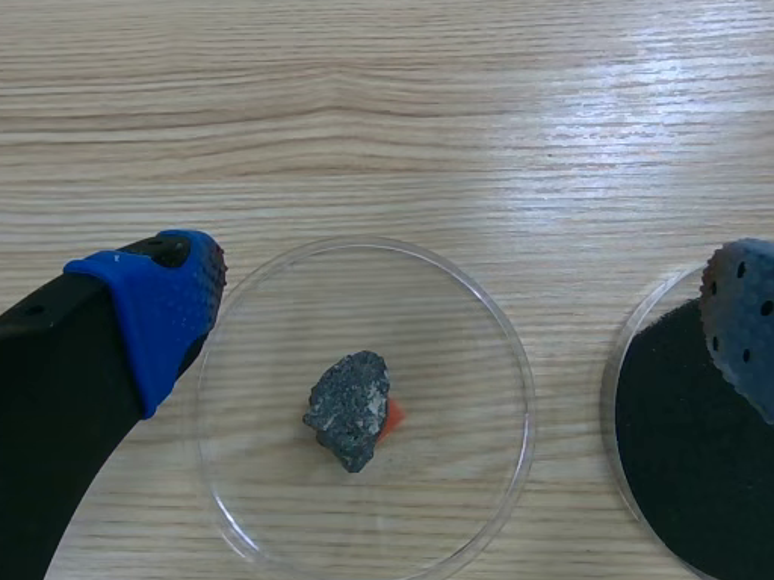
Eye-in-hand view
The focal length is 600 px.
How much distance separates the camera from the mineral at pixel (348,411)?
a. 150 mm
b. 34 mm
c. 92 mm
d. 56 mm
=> a. 150 mm
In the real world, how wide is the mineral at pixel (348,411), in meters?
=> 0.020 m
